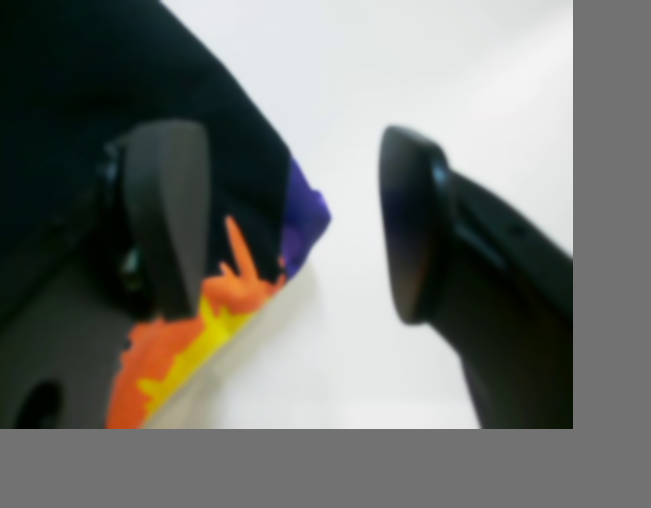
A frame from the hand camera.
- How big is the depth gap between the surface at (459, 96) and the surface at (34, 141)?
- The surface at (459, 96) is farther by 0.108 metres.
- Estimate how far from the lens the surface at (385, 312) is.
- Roughly 0.234 metres from the viewpoint.
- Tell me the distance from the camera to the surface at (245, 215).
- It's 0.183 metres away.
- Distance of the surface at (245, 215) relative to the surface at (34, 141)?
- My estimate is 0.080 metres.
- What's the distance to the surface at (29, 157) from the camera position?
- About 0.167 metres.
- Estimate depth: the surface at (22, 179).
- 0.165 metres or so.
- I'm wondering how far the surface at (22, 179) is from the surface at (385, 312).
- About 0.169 metres, straight-line.
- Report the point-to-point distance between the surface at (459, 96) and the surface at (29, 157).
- About 0.228 metres, straight-line.
